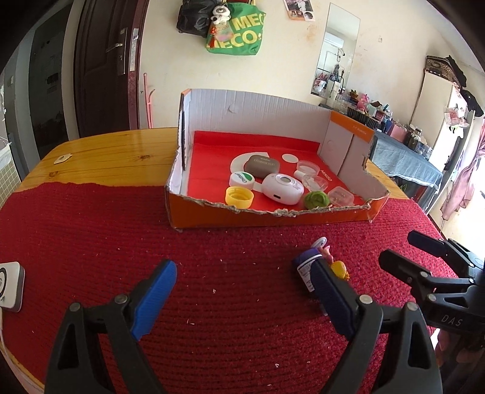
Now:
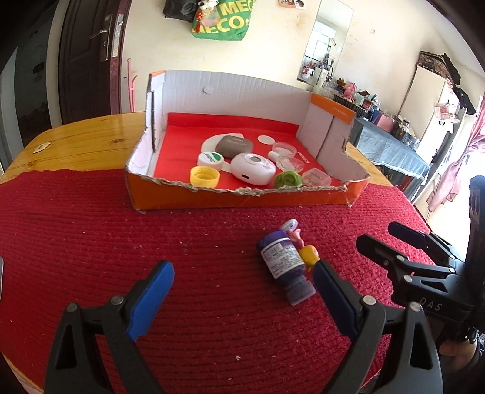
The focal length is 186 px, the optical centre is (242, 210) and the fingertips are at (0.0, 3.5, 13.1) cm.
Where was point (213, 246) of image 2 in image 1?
[251, 263]
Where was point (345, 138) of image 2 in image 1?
[365, 155]
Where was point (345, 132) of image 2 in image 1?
[365, 150]
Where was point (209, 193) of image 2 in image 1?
[249, 215]
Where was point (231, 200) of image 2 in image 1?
[267, 220]
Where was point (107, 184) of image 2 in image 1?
[139, 201]
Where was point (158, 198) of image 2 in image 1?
[198, 218]
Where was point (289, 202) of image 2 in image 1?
[318, 220]
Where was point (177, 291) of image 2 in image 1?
[219, 306]
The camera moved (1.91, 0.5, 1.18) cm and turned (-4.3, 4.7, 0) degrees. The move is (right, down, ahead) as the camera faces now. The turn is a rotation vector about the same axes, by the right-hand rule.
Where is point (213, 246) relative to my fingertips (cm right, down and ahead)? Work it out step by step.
Match in image 1: (251, 263)
Lens distortion: small
Corrected for the turn = (251, 263) rotated by (4.3, -4.7, 0) degrees = (236, 248)
Parallax in x = 236 - 213 = 23 px
Pixels from centre = 236 - 242 = -6 px
Depth = (focal length × move right - pixels from centre × move ahead) / parallax = (186 × 1.91 - (-6) × 1.18) / 23 = (355.26 - (-7.08)) / 23 = 362.34 / 23 = 15.8 cm
Right of the camera ≈ -2.6 cm
Down from the camera ≈ 3.1 cm
From the fingertips = (right, down, depth) - fingertips = (-2.6, 3.1, 15.8) - (0.0, 3.5, 13.1) = (-2.6, -0.4, 2.7) cm
Between the fingers? no
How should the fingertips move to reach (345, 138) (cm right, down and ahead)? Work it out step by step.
Match in image 1: (365, 155)
Lens distortion: too large to triangulate
Depth ≈ 23.8 cm
Right of the camera ≈ 15.7 cm
Down from the camera ≈ -11.1 cm
From the fingertips = (right, down, depth) - fingertips = (15.7, -11.1, 23.8) - (0.0, 3.5, 13.1) = (15.7, -14.6, 10.7) cm
Between the fingers? no
